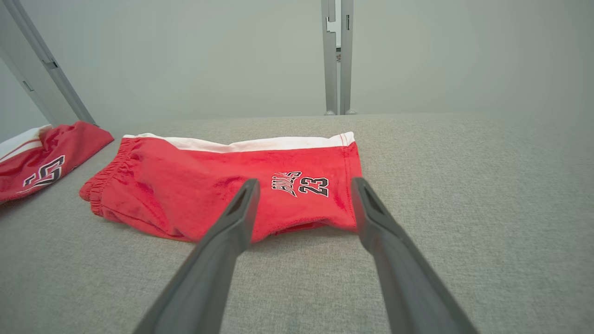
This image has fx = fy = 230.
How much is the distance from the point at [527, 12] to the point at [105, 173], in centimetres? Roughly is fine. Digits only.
91

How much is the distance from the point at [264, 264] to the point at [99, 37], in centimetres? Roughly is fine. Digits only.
96

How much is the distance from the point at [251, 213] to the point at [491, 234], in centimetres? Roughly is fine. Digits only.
22

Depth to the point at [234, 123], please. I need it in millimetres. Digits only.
453

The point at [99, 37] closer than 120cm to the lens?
yes

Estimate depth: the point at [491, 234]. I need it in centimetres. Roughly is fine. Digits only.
20

